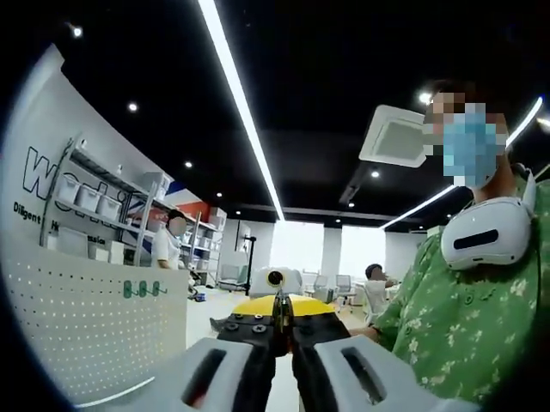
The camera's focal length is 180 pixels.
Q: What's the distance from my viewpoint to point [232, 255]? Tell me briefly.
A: Somewhere near 585 centimetres.
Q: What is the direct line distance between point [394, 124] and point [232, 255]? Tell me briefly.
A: About 574 centimetres.
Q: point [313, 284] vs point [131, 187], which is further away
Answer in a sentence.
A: My answer is point [313, 284].
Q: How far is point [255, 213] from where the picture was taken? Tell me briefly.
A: 631 centimetres.
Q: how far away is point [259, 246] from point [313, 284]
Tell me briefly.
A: Roughly 224 centimetres.
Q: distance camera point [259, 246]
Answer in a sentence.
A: I'd estimate 625 centimetres.
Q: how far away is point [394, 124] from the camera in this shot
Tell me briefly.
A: 134 centimetres from the camera.
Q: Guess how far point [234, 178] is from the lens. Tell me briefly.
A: Roughly 393 centimetres.
